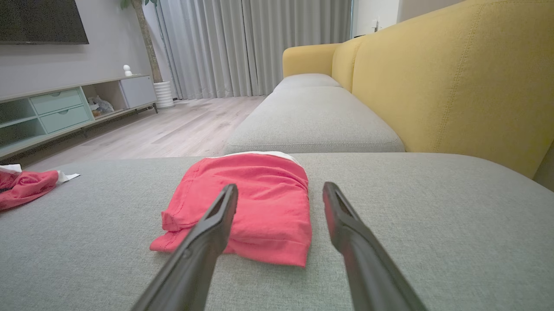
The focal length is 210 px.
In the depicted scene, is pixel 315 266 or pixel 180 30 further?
pixel 180 30

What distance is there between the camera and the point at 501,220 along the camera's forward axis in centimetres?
24.2

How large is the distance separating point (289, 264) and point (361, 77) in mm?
1313

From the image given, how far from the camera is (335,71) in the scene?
7.329 ft

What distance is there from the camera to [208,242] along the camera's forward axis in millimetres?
76

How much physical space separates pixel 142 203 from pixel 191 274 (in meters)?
0.298

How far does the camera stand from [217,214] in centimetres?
8.8

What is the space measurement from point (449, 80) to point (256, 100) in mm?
2958

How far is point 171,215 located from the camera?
233 millimetres

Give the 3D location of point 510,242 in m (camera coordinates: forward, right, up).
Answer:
(0.212, 0.245, -0.074)

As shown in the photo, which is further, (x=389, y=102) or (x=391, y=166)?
(x=389, y=102)

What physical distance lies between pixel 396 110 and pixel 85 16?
127.22 inches

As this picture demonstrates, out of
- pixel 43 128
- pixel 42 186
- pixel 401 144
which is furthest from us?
pixel 43 128

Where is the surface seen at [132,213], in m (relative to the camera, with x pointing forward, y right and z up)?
(0.289, -0.199, -0.056)

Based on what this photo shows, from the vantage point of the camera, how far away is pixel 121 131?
214.9 cm

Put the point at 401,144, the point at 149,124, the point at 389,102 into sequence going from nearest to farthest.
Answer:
the point at 401,144 < the point at 389,102 < the point at 149,124

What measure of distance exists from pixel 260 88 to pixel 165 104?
1.504 m

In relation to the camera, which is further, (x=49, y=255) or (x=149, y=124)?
(x=149, y=124)

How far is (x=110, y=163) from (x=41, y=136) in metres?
1.856

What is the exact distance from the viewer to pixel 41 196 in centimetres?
36.0

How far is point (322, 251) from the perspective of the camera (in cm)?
21.6

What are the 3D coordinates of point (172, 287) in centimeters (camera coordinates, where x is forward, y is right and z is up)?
(6.1, -3.0, -3.3)

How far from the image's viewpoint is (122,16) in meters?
2.640
